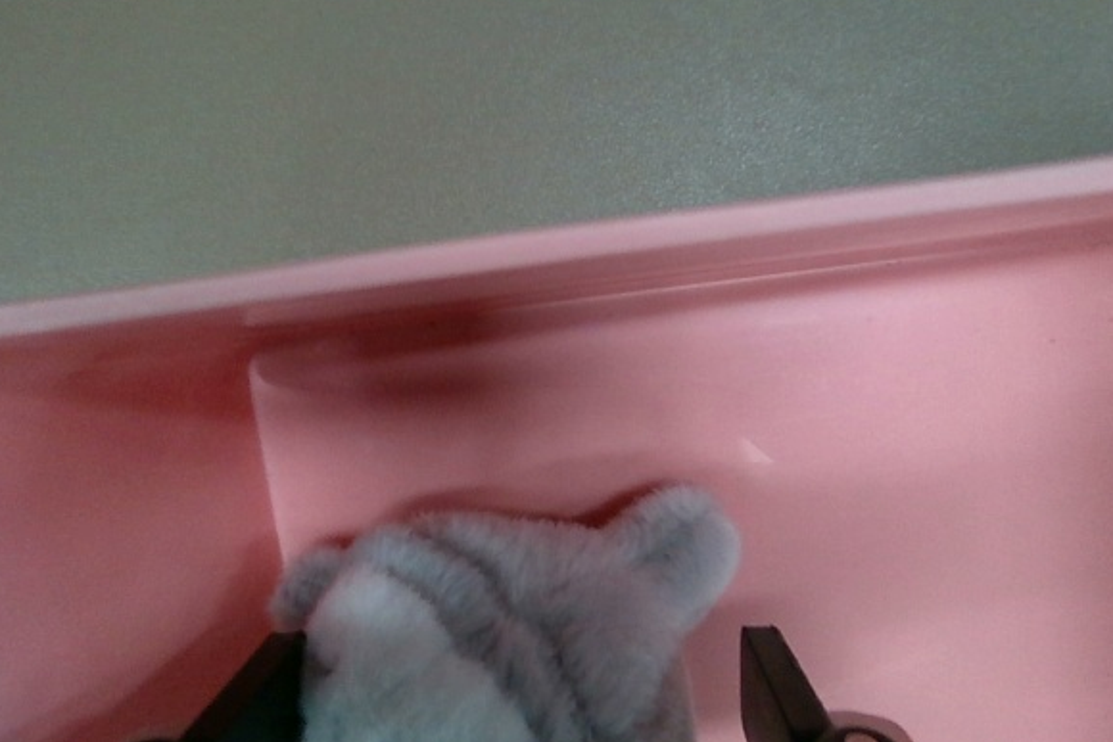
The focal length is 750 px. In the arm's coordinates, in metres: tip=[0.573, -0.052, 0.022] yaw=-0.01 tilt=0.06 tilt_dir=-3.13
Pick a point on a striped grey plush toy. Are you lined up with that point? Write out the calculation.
Striped grey plush toy: pixel (501, 668)
Spot straight below the gripper: (525, 643)
Error right in the picture ≈ -0.002 m
Error up in the picture ≈ 0.003 m
Picture right, in the arm's axes = (cos(yaw), sin(yaw)) = (cos(-0.01), sin(-0.01)) = (1.000, -0.010)
Picture up, in the arm's axes = (-sin(yaw), cos(yaw)) = (0.010, 1.000)
Move = error right × picture right + error up × picture up = -0.002 × (1.000, -0.010) + 0.003 × (0.010, 1.000) = (-0.002, 0.003) m
Target = tip + move = (0.573, -0.052) + (-0.002, 0.003) = (0.571, -0.049) m
Length of the move = √((-0.002)² + 0.003²) = 0.004 m
Lined up (within 0.02 m)? 0.004 < 0.02, so yes
